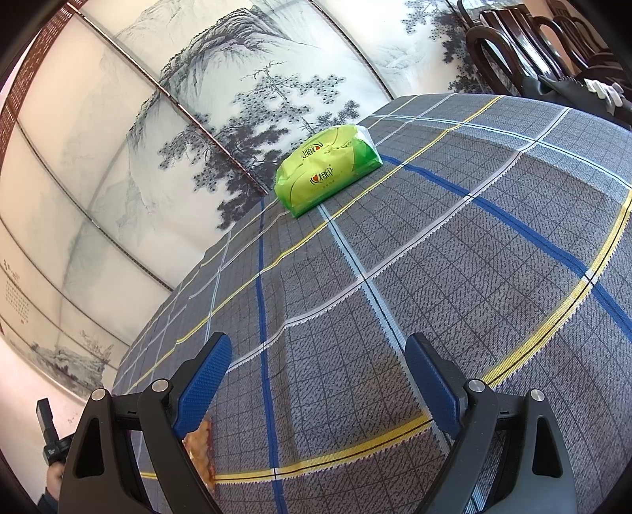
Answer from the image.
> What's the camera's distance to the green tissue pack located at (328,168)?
About 10.6 in.
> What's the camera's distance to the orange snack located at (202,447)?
About 6.0 in.
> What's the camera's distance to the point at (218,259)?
About 18.2 in.
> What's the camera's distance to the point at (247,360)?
About 7.9 in.
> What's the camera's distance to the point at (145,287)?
About 29.2 in.
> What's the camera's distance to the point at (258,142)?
About 22.9 in.
